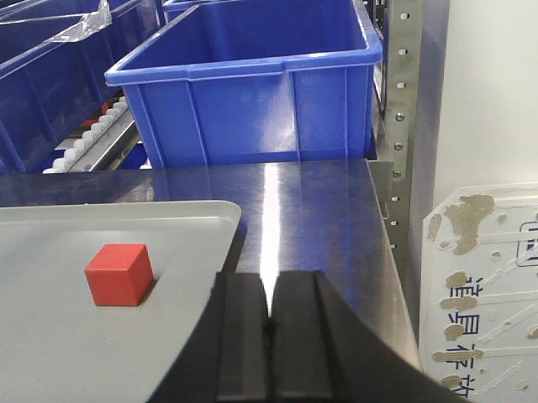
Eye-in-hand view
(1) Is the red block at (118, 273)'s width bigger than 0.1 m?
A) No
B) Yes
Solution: A
